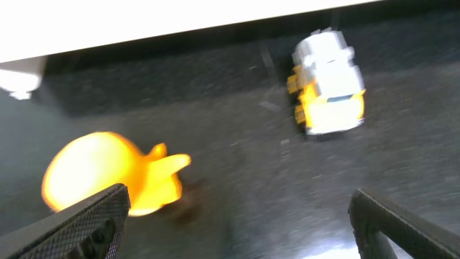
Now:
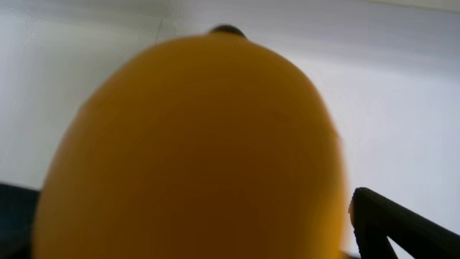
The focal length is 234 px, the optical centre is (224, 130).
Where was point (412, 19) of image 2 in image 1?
out of view
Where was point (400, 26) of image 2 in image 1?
out of view
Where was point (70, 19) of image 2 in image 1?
out of view
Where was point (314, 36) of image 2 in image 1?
out of view
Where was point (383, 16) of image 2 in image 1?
out of view
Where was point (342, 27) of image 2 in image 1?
out of view
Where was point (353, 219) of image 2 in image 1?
on the gripper
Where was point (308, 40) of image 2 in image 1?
out of view
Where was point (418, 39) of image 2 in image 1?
out of view
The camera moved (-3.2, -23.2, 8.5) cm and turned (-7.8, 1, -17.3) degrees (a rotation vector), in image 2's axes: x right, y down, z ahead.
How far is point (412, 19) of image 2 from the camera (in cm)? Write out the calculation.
Same point in image 1: out of view, so can't triangulate
Depth ≈ 19.1 cm
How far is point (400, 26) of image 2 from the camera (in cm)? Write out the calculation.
Same point in image 1: out of view, so can't triangulate
Depth ≈ 19.0 cm
